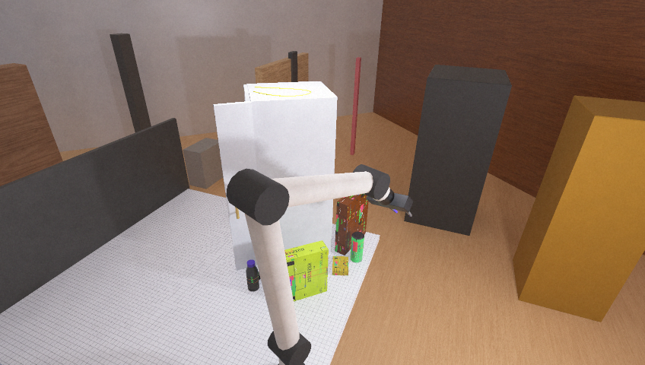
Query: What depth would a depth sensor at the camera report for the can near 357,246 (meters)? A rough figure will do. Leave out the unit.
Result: 1.4
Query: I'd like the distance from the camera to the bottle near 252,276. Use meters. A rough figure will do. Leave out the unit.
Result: 1.3
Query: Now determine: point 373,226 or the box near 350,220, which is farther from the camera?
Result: point 373,226
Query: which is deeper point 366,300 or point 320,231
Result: point 366,300
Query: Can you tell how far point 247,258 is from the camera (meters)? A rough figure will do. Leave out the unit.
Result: 1.4
